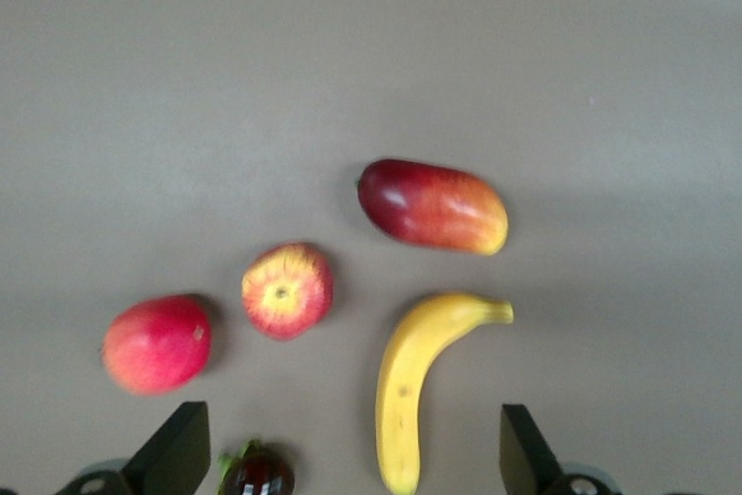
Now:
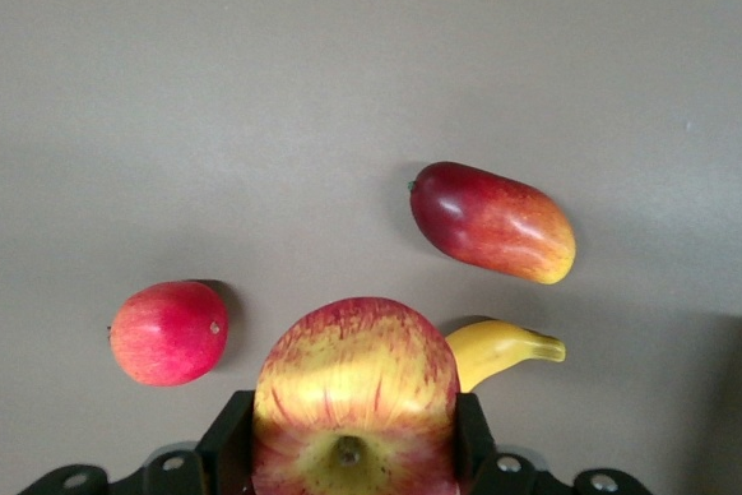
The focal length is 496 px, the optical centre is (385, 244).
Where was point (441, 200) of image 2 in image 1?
[385, 193]
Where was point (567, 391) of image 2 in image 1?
[521, 347]
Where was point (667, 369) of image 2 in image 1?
[604, 316]
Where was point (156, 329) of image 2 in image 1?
[143, 343]
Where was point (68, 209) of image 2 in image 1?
[45, 246]
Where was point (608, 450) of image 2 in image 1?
[564, 395]
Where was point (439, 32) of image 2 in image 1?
[365, 44]
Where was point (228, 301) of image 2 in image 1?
[208, 309]
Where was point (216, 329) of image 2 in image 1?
[199, 336]
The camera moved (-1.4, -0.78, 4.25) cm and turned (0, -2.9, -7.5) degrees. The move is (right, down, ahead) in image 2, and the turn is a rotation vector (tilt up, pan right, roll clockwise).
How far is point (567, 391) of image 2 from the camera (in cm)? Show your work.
Same point in image 1: (521, 347)
Lens distortion: small
Corrected for the turn = (521, 347) rotated by (0, 2.9, 7.5) degrees = (533, 367)
Shift in x = 533 - 567 = -34 px
Pixels from centre = 533 - 385 = 148 px
Depth = (focal length * move right - pixels from centre * move ahead) / shift = (496 * (-1.4) - 148 * 4.25) / (-34) = (-694.4 - 629) / (-34) = -1323.4 / (-34) = 38.9 cm
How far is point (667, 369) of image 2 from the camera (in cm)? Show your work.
Same point in image 1: (604, 316)
Lens distortion: small
Corrected for the turn = (604, 316) rotated by (0, 2.9, 7.5) degrees = (623, 348)
Shift in x = 623 - 667 = -44 px
Pixels from centre = 623 - 385 = 238 px
Depth = (focal length * move right - pixels from centre * move ahead) / shift = (496 * (-1.4) - 238 * 4.25) / (-44) = (-694.4 - 1011.5) / (-44) = -1705.9 / (-44) = 38.8 cm
